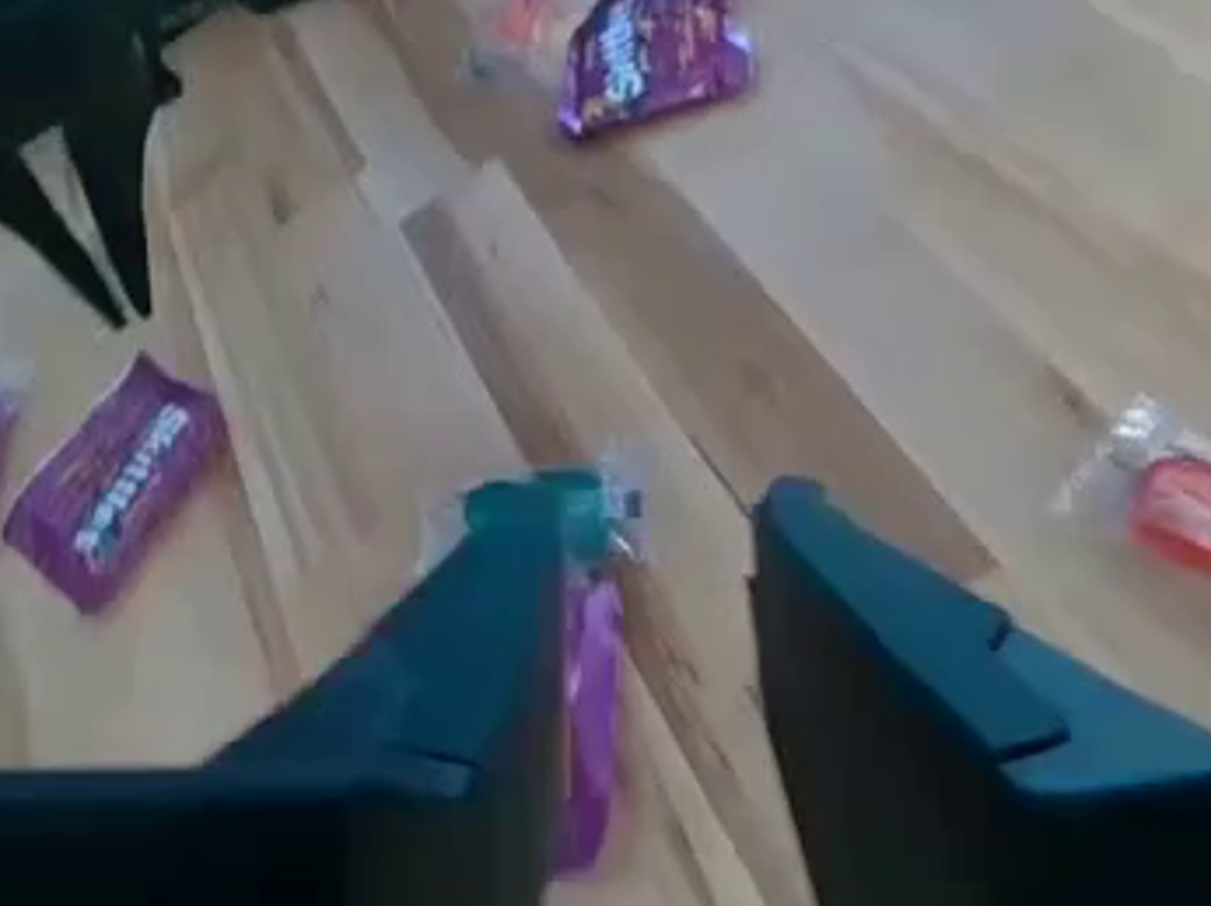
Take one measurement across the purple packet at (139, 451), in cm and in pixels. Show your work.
Real size: about 8.2 cm
Edges: (45, 573), (191, 385)
Size in the image = sqrt((191 - 45)^2 + (573 - 385)^2) = 238 px
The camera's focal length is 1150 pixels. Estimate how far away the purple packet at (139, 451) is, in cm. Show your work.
Distance = focal length * real size / size in the image = 1150 * 8.2 / 238 = 39.6 cm
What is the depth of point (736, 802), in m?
0.263
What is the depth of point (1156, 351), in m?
0.282
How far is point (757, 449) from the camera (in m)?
0.312
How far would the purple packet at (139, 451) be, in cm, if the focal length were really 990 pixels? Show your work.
Distance = focal length * real size / size in the image = 990 * 8.2 / 238 = 34.1 cm
